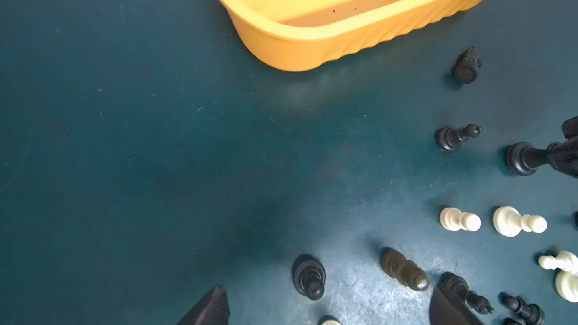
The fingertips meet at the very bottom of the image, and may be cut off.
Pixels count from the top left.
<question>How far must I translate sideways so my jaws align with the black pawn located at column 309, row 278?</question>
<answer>left: 1.0 centimeters</answer>
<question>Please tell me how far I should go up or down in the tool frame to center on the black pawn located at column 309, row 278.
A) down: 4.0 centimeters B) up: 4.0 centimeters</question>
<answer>A</answer>
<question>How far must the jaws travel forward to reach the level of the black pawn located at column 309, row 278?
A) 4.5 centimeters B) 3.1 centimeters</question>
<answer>A</answer>
